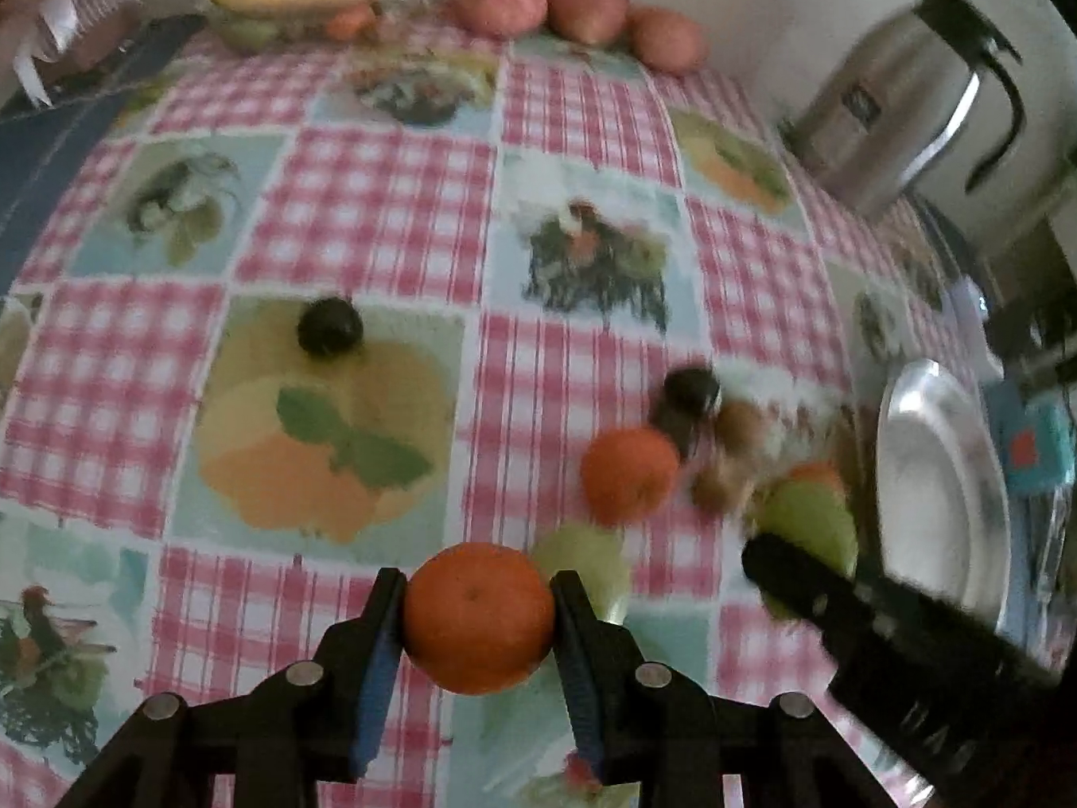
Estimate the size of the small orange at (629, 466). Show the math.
Physical size ~ 3.5 cm
Opposite edges: (619, 428), (643, 517)
Size in the image = sqrt((643 - 619)**2 + (517 - 428)**2) = 92 px
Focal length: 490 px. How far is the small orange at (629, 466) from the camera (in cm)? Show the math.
Depth = focal length * physical size / size in the image = 490 * 3.5 / 92 = 18.6 cm
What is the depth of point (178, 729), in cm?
5.6
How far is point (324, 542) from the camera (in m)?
0.184
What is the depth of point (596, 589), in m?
0.158
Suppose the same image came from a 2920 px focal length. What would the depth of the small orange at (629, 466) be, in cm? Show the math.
Depth = focal length * physical size / size in the image = 2920 * 3.5 / 92 = 111.1 cm
